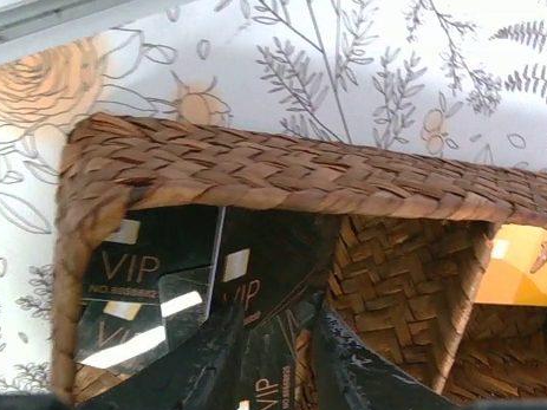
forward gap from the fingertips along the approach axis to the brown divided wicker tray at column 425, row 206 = 9 mm
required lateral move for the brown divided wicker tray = Right
